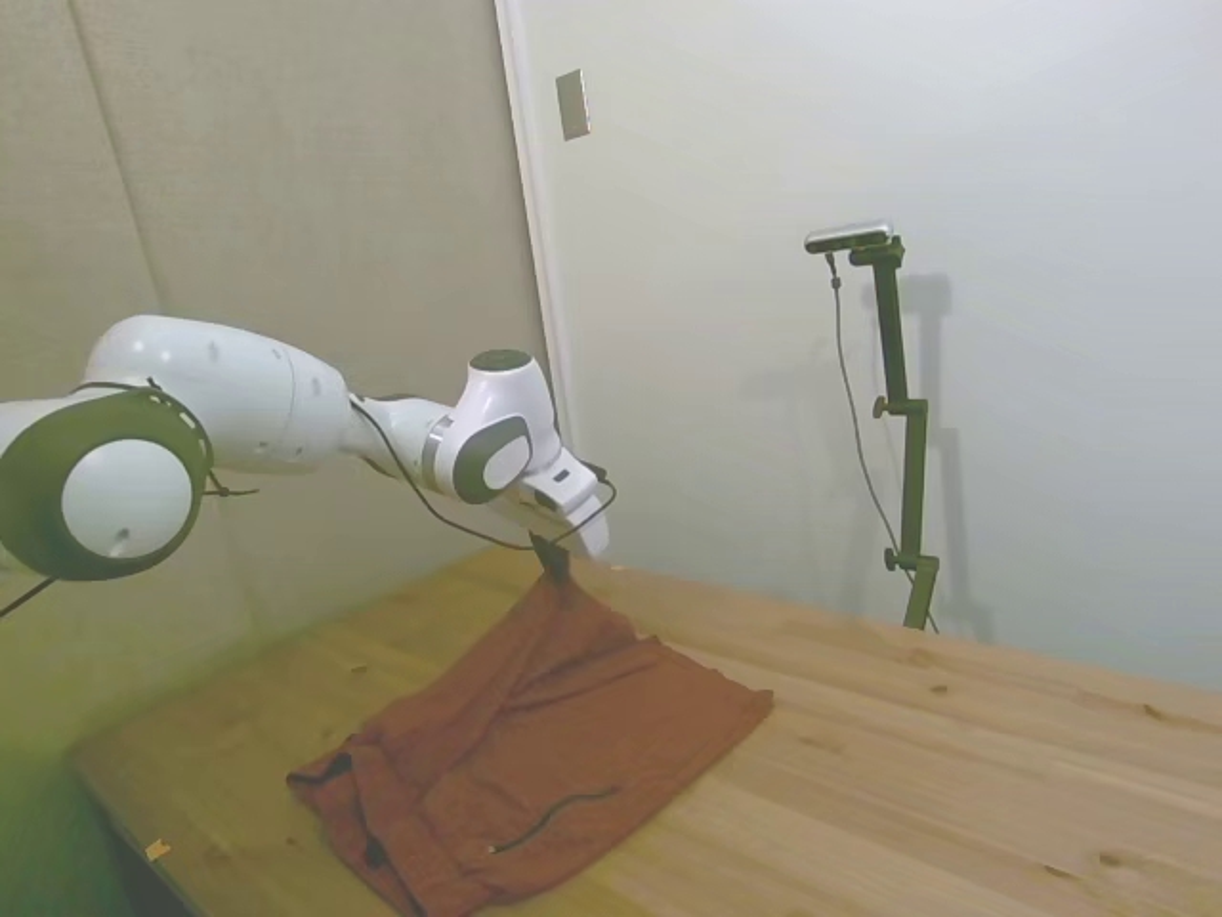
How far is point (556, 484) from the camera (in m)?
0.874
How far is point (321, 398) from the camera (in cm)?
58.7
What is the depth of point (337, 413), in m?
0.601
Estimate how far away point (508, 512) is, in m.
0.988
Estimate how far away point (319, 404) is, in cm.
58.4
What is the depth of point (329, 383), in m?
0.598
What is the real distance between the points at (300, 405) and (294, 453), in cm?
3.8
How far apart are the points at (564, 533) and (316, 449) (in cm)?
38.0
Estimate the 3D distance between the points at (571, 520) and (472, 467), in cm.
15.6
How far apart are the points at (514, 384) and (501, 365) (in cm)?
2.5
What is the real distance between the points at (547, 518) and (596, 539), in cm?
7.0
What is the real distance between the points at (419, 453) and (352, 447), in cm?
6.7
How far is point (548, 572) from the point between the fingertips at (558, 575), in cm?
1.9
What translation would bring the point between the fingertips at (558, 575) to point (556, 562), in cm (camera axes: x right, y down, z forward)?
0.0, -2.4, -3.8
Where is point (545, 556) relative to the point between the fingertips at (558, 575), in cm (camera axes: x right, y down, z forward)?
-1.6, -3.0, -3.0
